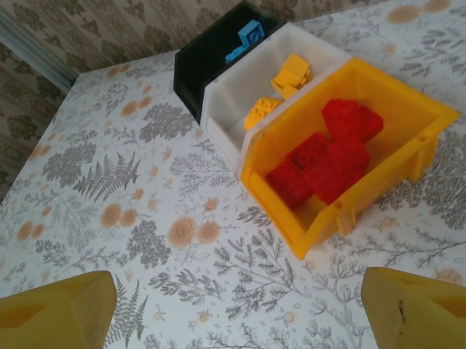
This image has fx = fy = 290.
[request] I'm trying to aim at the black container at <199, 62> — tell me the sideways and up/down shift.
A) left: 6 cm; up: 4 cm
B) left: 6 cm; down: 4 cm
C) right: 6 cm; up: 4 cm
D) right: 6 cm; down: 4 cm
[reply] A
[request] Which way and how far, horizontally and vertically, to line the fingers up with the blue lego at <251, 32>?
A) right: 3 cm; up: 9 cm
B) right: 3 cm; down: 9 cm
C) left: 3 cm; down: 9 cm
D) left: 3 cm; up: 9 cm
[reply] A
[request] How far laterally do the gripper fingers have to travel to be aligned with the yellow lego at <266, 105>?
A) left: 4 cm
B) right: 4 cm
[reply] B
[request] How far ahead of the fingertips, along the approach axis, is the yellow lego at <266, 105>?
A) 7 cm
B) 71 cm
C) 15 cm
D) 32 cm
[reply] D
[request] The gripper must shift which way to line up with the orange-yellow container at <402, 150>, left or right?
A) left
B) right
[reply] B
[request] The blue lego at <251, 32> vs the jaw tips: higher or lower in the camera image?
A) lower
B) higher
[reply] B
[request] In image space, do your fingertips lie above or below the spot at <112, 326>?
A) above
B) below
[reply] A
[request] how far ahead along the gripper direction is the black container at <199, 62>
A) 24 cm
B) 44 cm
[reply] B
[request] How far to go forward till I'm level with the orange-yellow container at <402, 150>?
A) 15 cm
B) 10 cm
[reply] A
